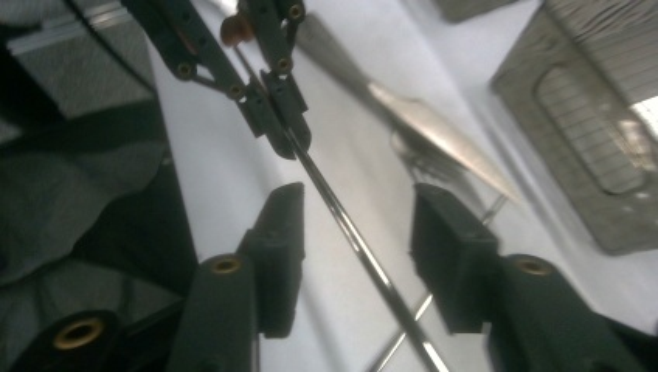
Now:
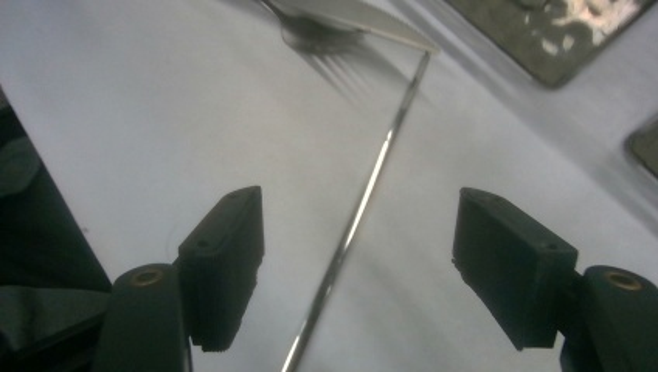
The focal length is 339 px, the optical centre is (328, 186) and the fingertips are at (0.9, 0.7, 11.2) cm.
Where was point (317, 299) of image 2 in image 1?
out of view
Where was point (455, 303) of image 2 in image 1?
out of view
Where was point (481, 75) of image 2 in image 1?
[549, 224]
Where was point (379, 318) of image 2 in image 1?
out of view
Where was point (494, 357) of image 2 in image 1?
out of view
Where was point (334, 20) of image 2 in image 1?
[439, 145]
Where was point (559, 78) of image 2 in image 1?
[617, 248]
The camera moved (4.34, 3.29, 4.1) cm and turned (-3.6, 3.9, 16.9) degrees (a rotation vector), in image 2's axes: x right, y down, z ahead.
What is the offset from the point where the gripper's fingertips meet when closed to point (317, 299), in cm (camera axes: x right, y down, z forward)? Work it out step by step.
Same point in image 1: out of view, so can't triangulate
Estimated depth ≈ 16.1 cm
Right of the camera = (x - centre x) × depth / focal length = (317 - 328) × 16.1 / 339 = -0.5 cm
Down from the camera = (y - centre y) × depth / focal length = (299 - 186) × 16.1 / 339 = 5.4 cm
From the fingertips = (right, down, depth) - fingertips = (-0.5, 5.4, 16.1) - (0.9, 0.7, 11.2) = (-1.4, 4.7, 4.9) cm
Is that point where the fingertips would close? no
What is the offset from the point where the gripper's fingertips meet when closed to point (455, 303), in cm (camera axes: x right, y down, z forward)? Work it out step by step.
Same point in image 1: out of view, so can't triangulate
Estimated depth ≈ 15.9 cm
Right of the camera = (x - centre x) × depth / focal length = (455 - 328) × 15.9 / 339 = 6.0 cm
Down from the camera = (y - centre y) × depth / focal length = (303 - 186) × 15.9 / 339 = 5.5 cm
From the fingertips = (right, down, depth) - fingertips = (6.0, 5.5, 15.9) - (0.9, 0.7, 11.2) = (5.1, 4.8, 4.7) cm
Is that point where the fingertips would close? no
